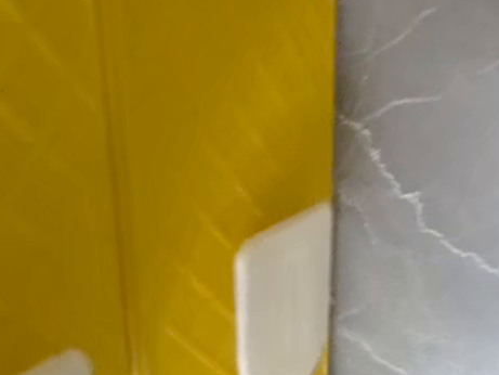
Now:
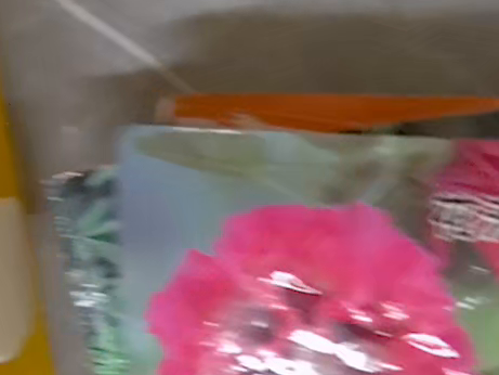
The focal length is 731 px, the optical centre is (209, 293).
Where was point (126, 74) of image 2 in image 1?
out of view
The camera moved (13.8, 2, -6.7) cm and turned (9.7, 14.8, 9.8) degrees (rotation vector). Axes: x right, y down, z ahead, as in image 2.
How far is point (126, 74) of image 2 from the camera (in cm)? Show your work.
In image 1: out of view, so can't triangulate
Estimated depth ≈ 20.0 cm
